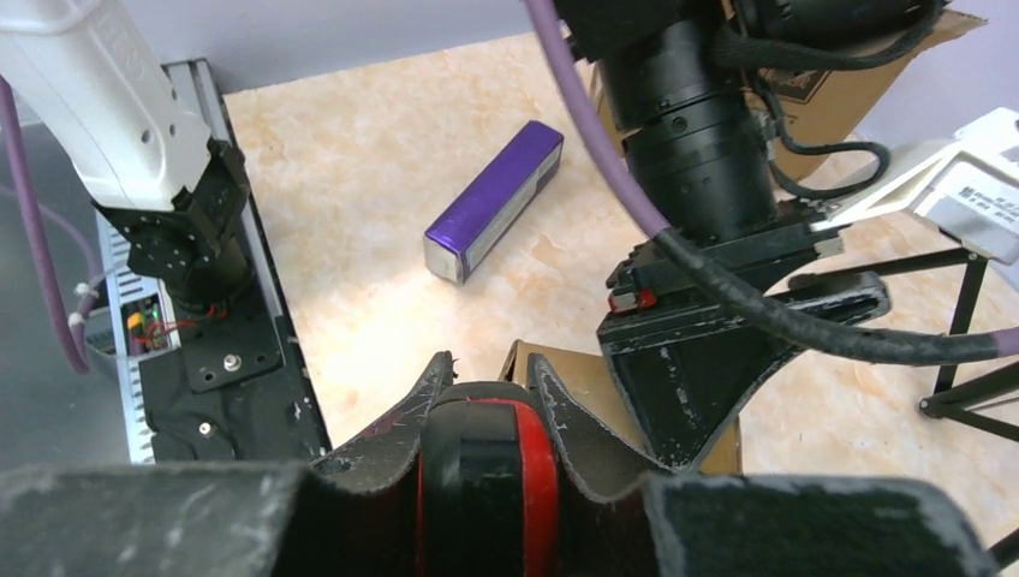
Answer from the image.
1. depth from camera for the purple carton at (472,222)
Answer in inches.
18.1 inches.
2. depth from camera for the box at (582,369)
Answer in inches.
10.2 inches.
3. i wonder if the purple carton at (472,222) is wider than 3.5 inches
no
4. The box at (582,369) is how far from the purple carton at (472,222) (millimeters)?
Just about 234 millimeters.
